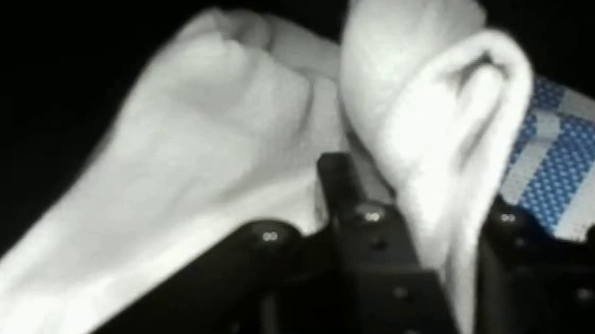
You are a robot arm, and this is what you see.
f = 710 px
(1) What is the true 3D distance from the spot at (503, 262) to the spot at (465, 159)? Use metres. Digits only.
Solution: 0.033
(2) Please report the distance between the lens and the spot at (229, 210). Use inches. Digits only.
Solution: 6.9
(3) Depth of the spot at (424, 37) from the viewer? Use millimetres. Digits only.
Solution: 158
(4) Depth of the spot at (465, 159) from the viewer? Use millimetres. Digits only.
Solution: 147
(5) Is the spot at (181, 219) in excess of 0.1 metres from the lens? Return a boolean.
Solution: True
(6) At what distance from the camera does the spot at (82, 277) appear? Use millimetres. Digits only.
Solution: 175
